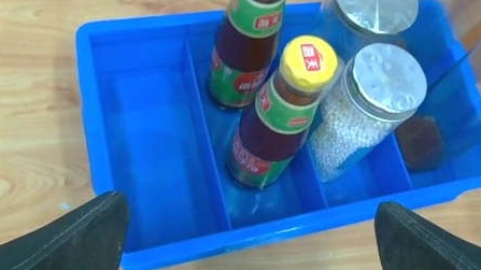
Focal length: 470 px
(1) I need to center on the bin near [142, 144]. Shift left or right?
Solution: I'd say left.
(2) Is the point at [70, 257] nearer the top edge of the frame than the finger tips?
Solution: No.
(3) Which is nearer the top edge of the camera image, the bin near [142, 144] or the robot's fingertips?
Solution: The bin near [142, 144] is nearer the top of the camera image than the robot's fingertips.
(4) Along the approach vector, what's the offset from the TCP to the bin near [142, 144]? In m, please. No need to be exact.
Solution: Around 0.20 m to go.
